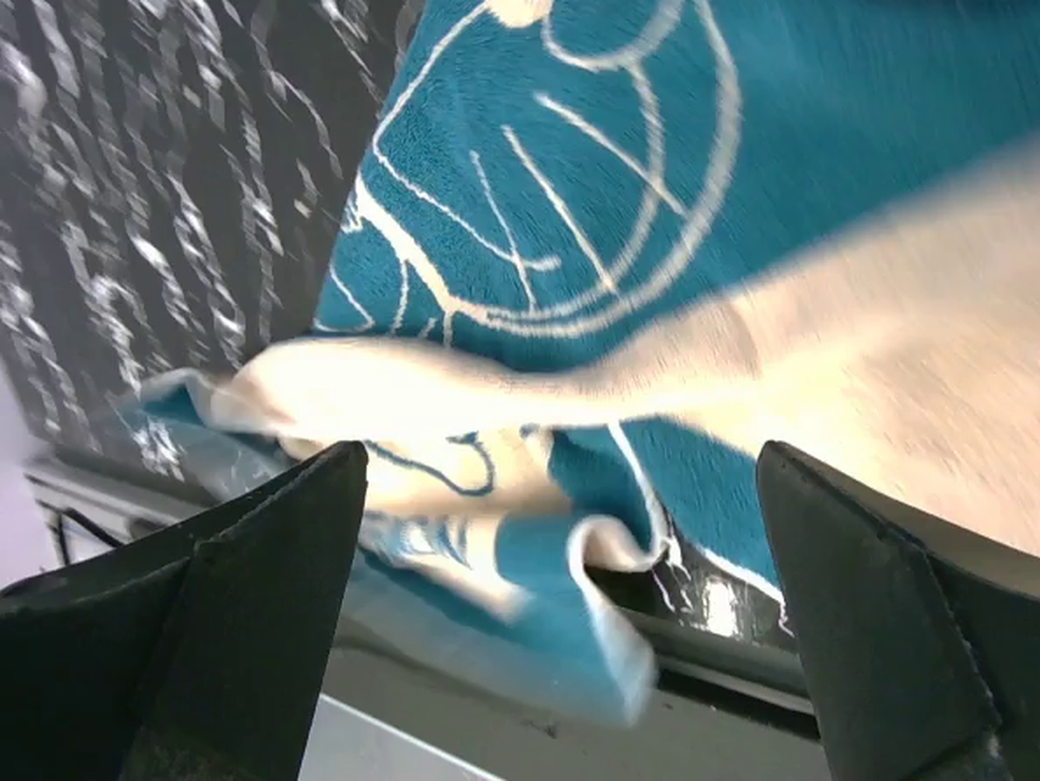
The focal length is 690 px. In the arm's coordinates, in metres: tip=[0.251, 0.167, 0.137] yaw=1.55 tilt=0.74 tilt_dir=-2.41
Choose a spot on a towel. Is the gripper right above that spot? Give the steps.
Towel: pixel (691, 206)
Where the gripper would land: (709, 346)
Error right in the picture ≈ -0.014 m
Error up in the picture ≈ 0.042 m
Picture right, in the arm's axes = (cos(yaw), sin(yaw)) = (cos(1.55), sin(1.55)) = (0.021, 1.000)
Picture up, in the arm's axes = (-sin(yaw), cos(yaw)) = (-1.000, 0.021)
Move = error right × picture right + error up × picture up = -0.014 × (0.021, 1.000) + 0.042 × (-1.000, 0.021) = (-0.042, -0.013) m
Target = tip + move = (0.251, 0.167) + (-0.042, -0.013) = (0.209, 0.154) m
Distance to move = √((-0.042)² + (-0.013)²) = 0.044 m
Lined up (within 0.02 m)? 0.044 ≥ 0.02, so no
